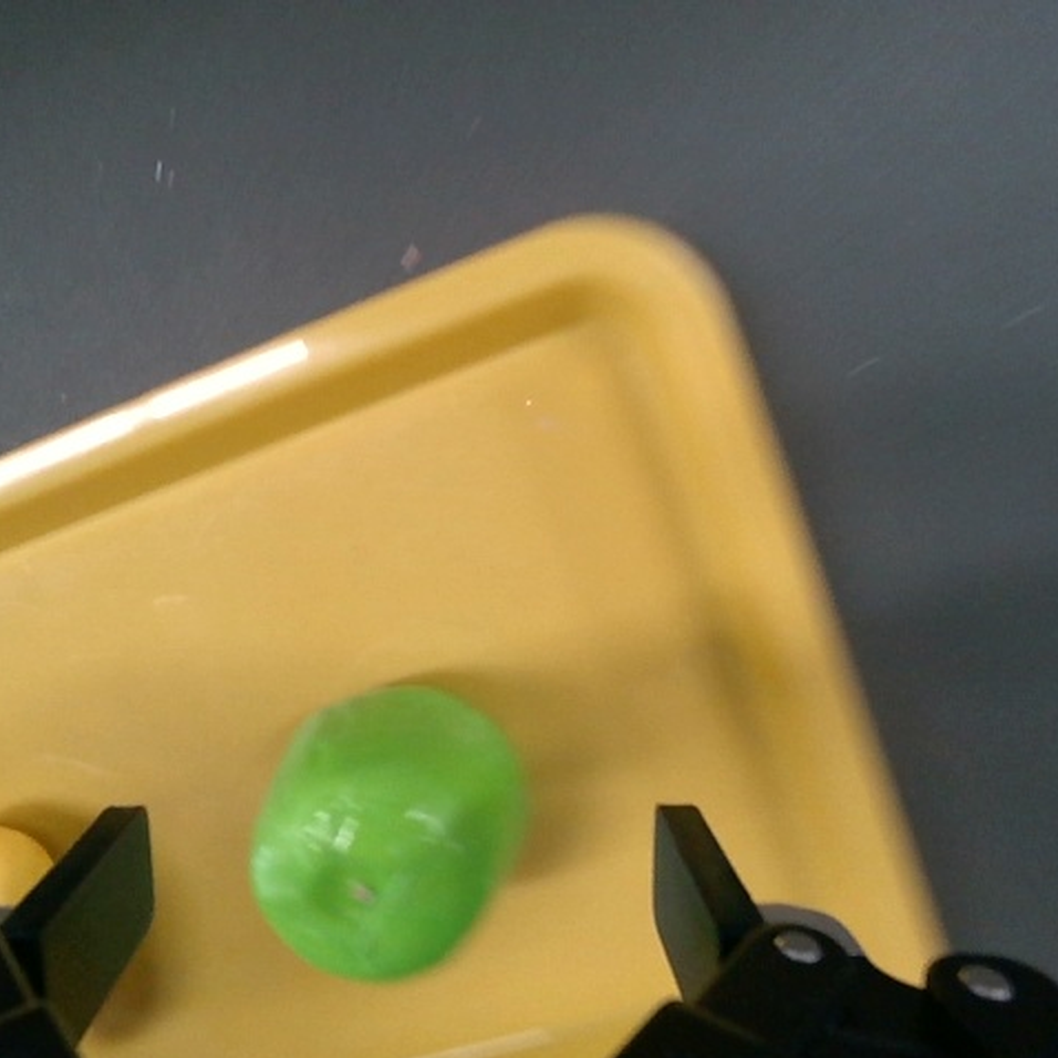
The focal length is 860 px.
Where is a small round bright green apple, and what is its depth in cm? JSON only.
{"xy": [388, 831], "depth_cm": 21.3}
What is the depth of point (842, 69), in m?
0.236
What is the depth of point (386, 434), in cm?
26.6
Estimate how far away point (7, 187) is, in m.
0.267
